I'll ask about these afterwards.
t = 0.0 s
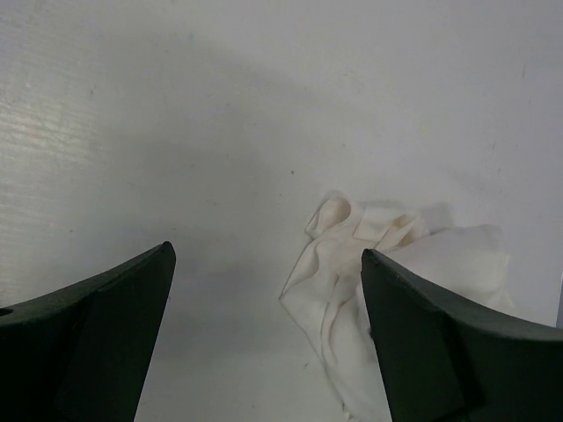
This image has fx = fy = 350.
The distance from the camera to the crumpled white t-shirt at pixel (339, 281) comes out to 33.6 cm.
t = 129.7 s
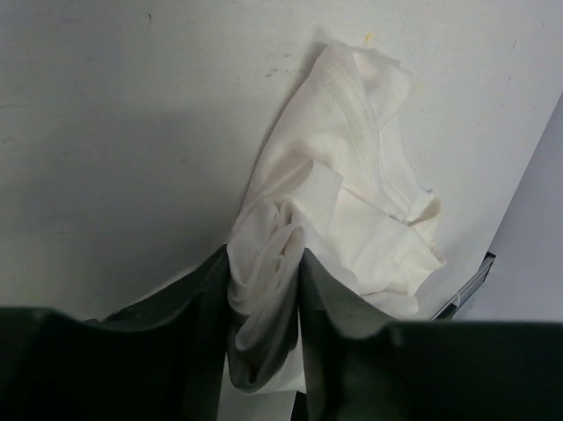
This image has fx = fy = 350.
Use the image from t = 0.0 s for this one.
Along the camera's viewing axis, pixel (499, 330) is 6.4 cm out.
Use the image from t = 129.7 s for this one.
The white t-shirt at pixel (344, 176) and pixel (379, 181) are 3.4 cm apart.
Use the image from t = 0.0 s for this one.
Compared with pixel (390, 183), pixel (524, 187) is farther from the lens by 16.0 cm.
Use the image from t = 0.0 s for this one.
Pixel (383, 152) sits 36.2 cm from the camera.
